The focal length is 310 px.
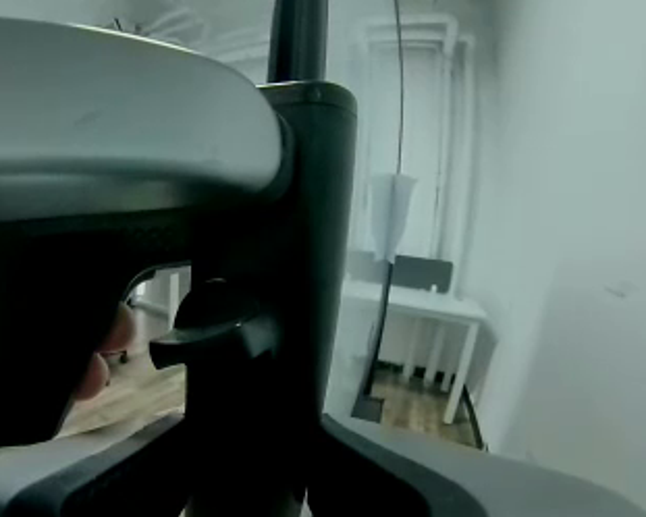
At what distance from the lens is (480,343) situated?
225.9 centimetres

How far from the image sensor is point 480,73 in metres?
2.446

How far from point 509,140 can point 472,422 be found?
195.5 centimetres

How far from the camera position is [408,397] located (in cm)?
223.1

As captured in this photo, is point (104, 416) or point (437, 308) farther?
point (437, 308)

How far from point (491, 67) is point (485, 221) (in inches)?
53.09

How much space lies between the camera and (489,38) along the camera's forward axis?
239.5cm

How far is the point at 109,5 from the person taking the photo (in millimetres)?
2327

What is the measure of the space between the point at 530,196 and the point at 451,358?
4.762 ft

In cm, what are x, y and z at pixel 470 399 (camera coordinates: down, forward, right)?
(101.8, 216.8, 110.6)

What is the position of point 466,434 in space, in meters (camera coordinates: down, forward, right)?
(1.099, 1.821, 0.939)

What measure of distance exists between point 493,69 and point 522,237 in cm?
166.2

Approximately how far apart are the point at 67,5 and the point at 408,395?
4.702 meters

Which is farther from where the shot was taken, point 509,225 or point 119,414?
point 509,225

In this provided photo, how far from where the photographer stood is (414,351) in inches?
102.50

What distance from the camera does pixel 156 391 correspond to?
5.778ft

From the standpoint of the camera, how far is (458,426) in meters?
1.915

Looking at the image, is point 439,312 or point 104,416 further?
point 439,312

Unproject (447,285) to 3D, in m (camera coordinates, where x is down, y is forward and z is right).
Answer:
(0.216, 2.531, 1.011)

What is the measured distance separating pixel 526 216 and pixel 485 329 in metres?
0.895

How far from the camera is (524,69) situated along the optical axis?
1731mm
